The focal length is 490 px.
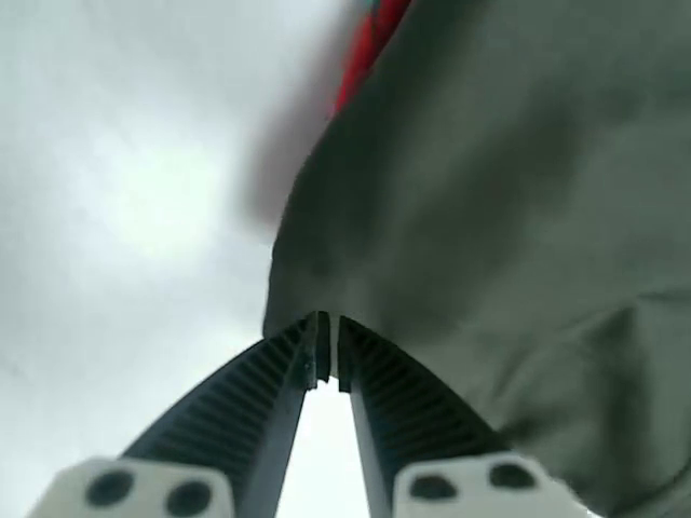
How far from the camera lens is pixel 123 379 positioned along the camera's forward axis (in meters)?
0.201

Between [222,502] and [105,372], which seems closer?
[222,502]

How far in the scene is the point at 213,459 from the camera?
0.081m

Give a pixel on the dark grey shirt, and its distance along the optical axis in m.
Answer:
[486, 216], 0.158 m

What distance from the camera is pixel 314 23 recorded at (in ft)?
0.523

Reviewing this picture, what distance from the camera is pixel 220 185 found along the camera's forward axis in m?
0.176

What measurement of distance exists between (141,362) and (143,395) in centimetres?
1.6

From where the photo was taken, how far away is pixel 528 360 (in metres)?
0.181

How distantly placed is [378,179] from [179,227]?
80 millimetres

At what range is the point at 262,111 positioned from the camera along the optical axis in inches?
6.61

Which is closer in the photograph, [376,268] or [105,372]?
[376,268]

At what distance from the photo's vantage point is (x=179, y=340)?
196 mm

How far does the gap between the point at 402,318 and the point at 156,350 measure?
103 millimetres

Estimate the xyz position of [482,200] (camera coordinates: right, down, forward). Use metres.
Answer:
(0.040, -0.019, 0.157)

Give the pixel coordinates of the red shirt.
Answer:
(373, 38)

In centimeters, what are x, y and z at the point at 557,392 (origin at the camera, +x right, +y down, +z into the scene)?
(7.6, 5.0, 18.5)

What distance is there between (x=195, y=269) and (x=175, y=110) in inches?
2.28

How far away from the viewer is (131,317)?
192 mm
